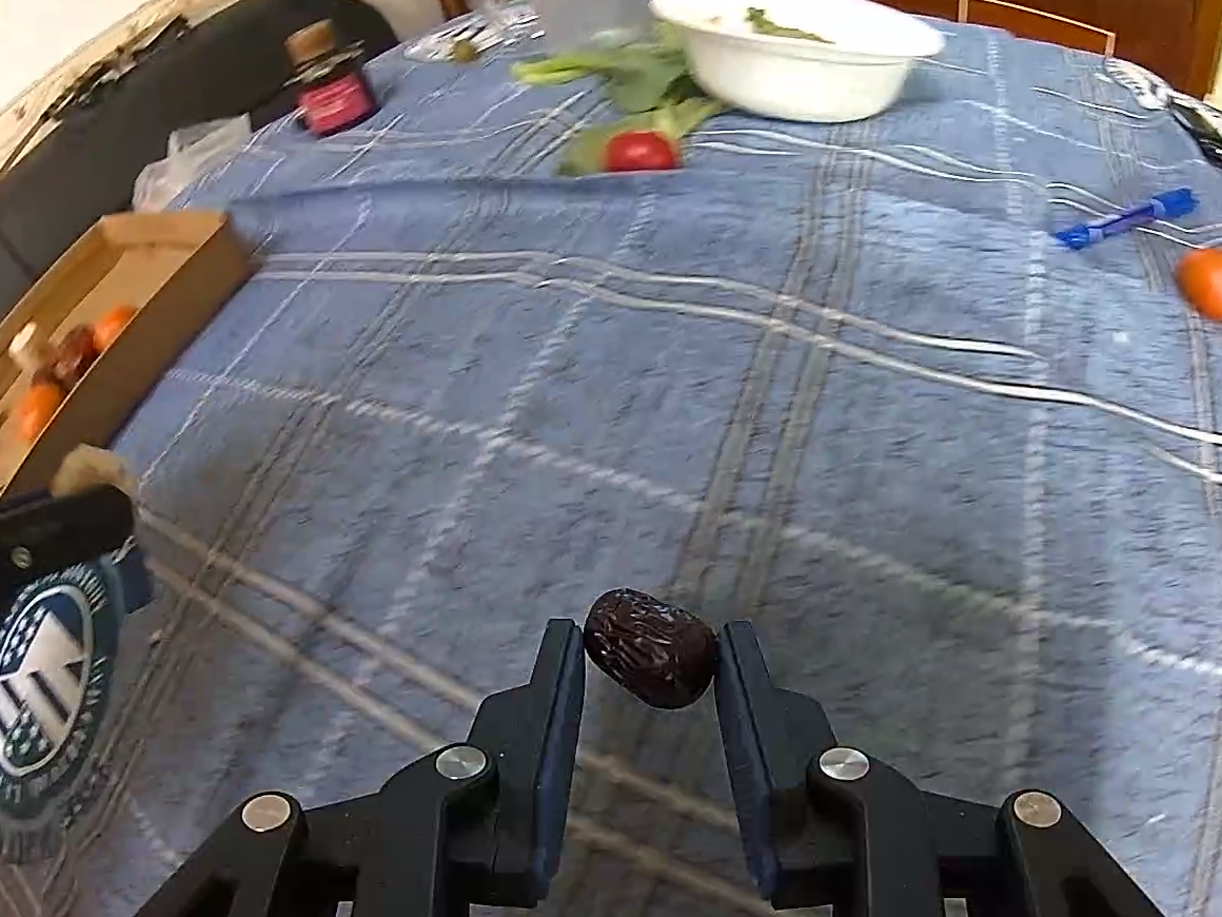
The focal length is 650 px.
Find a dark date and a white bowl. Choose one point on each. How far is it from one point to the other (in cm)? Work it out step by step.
Dark date: at (651, 660), depth ~ 11.2 cm
White bowl: at (800, 70), depth ~ 25.1 cm
Gap in the image plane ~ 22.9 cm
Depth gap = 25.1 - 11.2 = 13.9 cm
Distance = sqrt(gap in the image plane**2 + depth gap**2) = sqrt(22.9**2 + 13.9**2) = 26.8 cm
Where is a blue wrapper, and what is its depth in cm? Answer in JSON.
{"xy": [1126, 219], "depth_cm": 21.5}
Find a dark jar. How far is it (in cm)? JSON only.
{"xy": [331, 95], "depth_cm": 38.0}
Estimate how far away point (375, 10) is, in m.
1.05
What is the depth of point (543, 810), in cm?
7.4
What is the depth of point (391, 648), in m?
0.15
